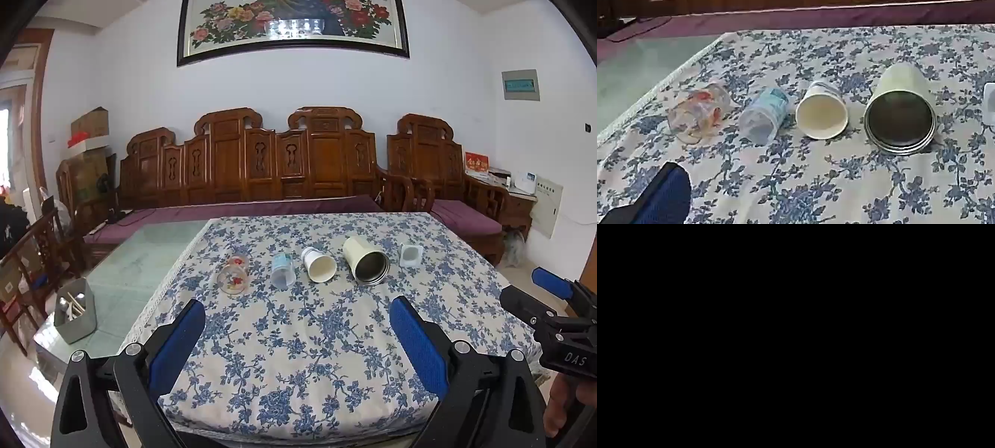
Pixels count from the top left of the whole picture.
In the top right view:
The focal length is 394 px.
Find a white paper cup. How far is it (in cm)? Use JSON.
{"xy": [821, 110], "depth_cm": 53.8}
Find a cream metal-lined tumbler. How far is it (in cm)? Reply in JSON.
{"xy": [902, 112], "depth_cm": 50.0}
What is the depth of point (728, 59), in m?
0.875
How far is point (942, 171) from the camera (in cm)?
44.8
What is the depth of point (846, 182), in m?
0.456
